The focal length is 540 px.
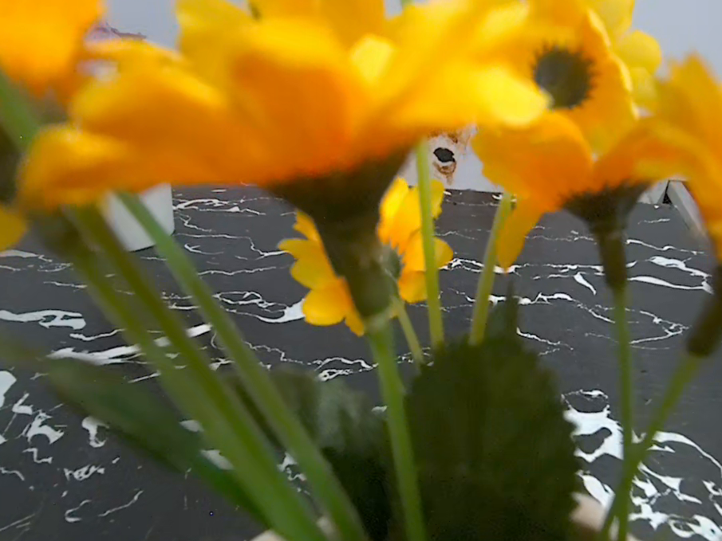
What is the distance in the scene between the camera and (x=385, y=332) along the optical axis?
84 mm

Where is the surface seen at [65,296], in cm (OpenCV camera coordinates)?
(-14.8, 1.6, 31.2)

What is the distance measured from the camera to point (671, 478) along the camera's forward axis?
0.572ft

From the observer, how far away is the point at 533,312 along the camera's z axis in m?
0.275

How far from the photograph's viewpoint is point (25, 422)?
231 millimetres

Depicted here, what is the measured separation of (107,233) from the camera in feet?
0.237

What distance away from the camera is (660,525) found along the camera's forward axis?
0.521 feet

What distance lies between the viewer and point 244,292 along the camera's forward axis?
0.308 metres

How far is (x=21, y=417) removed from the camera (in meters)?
0.235

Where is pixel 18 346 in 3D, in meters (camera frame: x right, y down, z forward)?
(-0.151, 0.035, 0.275)

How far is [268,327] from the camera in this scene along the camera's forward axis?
279 millimetres
